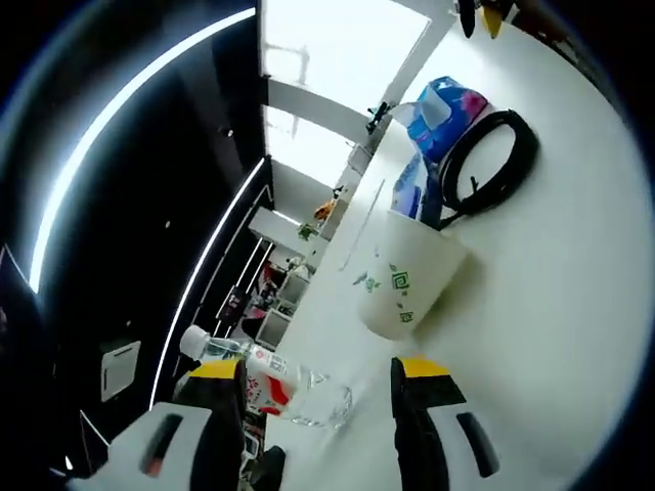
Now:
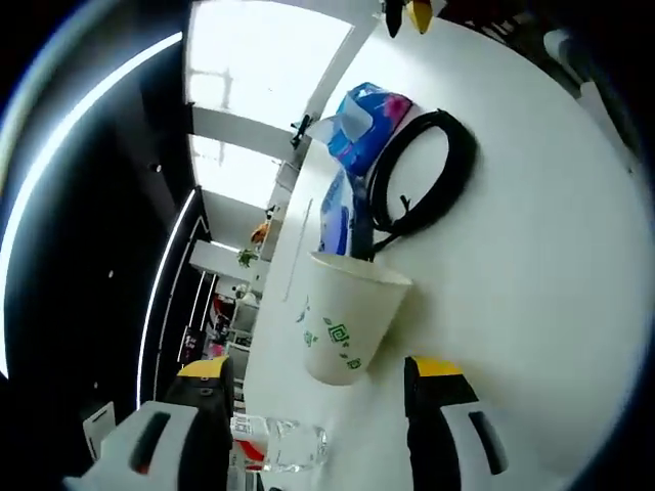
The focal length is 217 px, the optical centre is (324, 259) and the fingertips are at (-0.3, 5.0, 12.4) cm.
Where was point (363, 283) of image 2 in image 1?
[430, 234]
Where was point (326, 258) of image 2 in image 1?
[400, 213]
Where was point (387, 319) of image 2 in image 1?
[444, 280]
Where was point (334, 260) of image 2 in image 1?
[406, 217]
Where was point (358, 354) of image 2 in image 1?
[413, 307]
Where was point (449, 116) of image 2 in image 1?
[518, 116]
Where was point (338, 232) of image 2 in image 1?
[409, 207]
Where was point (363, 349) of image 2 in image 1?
[418, 303]
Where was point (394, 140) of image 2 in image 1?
[469, 133]
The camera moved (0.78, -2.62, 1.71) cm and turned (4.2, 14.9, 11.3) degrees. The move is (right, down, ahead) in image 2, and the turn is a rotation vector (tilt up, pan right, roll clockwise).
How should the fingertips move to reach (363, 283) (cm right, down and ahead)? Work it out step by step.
In image 1: (430, 234)
Lens distortion: too large to triangulate
Depth by eye ≈ 12.1 cm
Right of the camera = (x - centre x) * depth / focal length = (363 - 324) * 12.1 / 217 = 2.2 cm
Down from the camera = (y - centre y) * depth / focal length = (283 - 259) * 12.1 / 217 = 1.3 cm
From the fingertips = (right, down, depth) - fingertips = (2.2, 1.3, 12.1) - (-0.3, 5.0, 12.4) = (2.5, -3.7, -0.3) cm
Between the fingers? no
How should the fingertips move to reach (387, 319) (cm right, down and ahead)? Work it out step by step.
In image 1: (444, 280)
Lens distortion: too large to triangulate
Depth by eye ≈ 13.2 cm
Right of the camera ≈ 4.1 cm
Down from the camera ≈ 3.9 cm
From the fingertips = (right, down, depth) - fingertips = (4.1, 3.9, 13.2) - (-0.3, 5.0, 12.4) = (4.4, -1.1, 0.8) cm
Between the fingers? maybe
